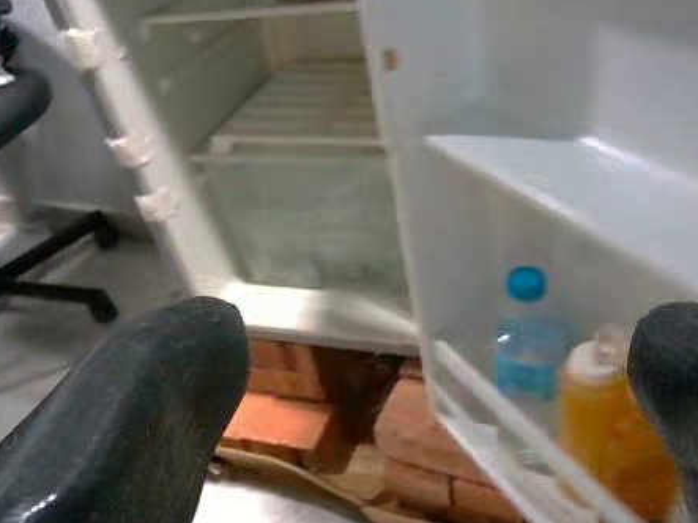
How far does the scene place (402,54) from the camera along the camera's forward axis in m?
0.46

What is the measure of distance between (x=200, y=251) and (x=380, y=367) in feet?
1.27

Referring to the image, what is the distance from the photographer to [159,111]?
83.1 centimetres

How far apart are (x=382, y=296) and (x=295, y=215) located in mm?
169

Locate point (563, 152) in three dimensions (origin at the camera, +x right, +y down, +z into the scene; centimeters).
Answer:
(14.5, -7.4, 42.7)

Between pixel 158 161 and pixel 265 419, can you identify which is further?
pixel 265 419

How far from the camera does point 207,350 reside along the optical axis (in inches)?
3.49

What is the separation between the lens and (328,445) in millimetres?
998

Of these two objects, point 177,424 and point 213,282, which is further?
point 213,282

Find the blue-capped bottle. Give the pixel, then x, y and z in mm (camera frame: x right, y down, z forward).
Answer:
(527, 347), at (149, 72, 524)

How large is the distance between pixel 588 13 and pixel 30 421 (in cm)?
40.1

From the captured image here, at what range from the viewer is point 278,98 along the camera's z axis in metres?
0.93

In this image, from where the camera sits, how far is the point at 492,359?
591 millimetres

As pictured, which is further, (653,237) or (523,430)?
(523,430)

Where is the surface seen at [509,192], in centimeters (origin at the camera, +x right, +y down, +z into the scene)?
(10.7, -4.6, 42.5)

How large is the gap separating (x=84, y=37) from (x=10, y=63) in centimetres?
70.0

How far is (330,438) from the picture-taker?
1003mm

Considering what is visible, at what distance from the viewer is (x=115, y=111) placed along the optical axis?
76.9cm
